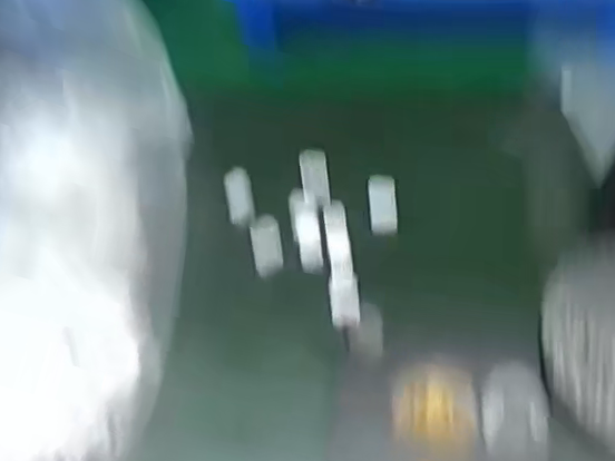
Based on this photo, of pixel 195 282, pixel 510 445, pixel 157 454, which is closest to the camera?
pixel 510 445

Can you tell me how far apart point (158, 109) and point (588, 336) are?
0.289 meters

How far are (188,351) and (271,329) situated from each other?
4.8 cm

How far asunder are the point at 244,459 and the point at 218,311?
8.5 cm

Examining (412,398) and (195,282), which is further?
(195,282)

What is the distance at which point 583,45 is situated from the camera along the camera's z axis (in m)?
0.451

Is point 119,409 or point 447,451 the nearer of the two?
point 447,451

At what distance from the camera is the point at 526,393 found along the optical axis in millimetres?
327

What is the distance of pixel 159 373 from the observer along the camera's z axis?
381 mm

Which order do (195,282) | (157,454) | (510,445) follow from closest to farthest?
(510,445) < (157,454) < (195,282)

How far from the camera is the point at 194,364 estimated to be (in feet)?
1.266

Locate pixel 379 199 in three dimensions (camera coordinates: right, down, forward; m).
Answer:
(0.044, -0.019, 0.418)

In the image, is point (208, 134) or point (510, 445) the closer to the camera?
point (510, 445)

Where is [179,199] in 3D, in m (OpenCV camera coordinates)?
(-0.078, -0.019, 0.423)

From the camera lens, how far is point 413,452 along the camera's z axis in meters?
0.328

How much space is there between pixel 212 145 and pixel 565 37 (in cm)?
24.6

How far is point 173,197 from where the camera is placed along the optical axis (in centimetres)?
42.3

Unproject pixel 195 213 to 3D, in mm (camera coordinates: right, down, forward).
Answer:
(-68, -10, 418)

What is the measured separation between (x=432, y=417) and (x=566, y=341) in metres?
0.088

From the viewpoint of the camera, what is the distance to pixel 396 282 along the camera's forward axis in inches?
16.13

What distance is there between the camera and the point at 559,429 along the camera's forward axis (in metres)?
0.335

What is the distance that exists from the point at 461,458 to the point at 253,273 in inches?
6.28

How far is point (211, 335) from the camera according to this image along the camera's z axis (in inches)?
15.47
